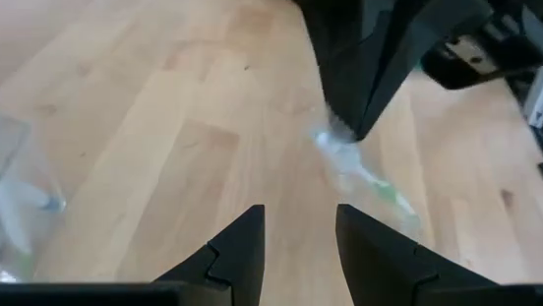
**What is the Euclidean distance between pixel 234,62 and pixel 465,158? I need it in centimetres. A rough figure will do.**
roughly 28 centimetres

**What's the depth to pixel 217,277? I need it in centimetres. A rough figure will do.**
roughly 6 centimetres

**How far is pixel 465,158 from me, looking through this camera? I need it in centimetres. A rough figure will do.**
roughly 36 centimetres

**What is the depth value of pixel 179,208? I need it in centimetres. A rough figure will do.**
roughly 23 centimetres

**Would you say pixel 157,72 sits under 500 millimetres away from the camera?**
yes

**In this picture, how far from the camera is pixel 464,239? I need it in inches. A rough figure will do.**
roughly 11 inches

